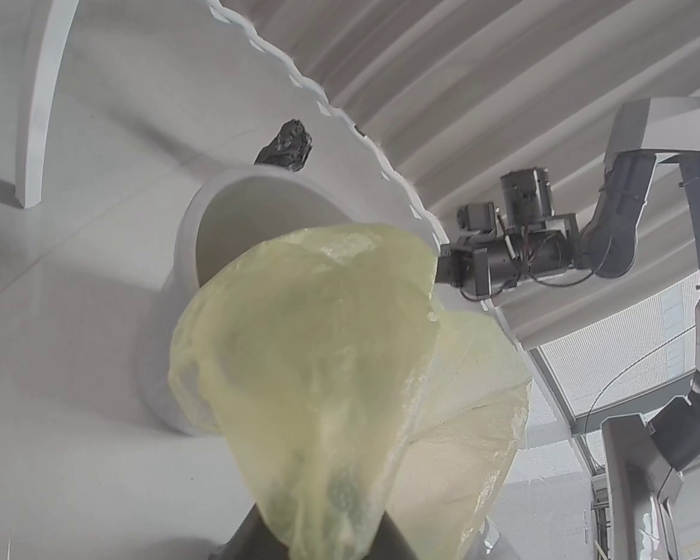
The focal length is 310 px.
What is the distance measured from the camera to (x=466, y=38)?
937mm

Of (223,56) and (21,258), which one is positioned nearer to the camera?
(21,258)

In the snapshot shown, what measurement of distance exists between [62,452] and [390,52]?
1.363 m

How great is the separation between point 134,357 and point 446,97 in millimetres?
1308

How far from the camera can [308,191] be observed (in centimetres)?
29.6

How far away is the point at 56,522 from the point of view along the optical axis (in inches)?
6.49

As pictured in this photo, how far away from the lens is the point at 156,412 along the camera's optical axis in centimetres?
29.4

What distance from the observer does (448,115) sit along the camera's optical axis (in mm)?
1122

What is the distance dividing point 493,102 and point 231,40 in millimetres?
970

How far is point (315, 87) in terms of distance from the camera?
1.155 meters

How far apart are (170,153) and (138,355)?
37.4 centimetres

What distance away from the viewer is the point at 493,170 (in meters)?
1.187

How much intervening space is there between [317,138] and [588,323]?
1555 mm

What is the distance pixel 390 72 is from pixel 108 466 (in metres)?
1.385

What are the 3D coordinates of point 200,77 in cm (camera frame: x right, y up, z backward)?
(-36.5, 52.5, -66.0)

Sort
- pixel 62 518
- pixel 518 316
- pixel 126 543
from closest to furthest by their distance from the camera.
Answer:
pixel 62 518 → pixel 126 543 → pixel 518 316

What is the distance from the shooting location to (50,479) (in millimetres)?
182

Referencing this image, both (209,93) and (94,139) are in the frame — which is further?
(209,93)

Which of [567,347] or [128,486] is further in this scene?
[567,347]

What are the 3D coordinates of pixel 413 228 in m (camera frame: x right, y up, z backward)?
(0.253, 0.202, -1.234)

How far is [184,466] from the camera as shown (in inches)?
11.53

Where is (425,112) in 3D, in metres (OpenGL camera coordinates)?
(0.316, 0.669, -1.177)

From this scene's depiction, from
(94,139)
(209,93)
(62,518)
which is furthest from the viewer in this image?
(209,93)
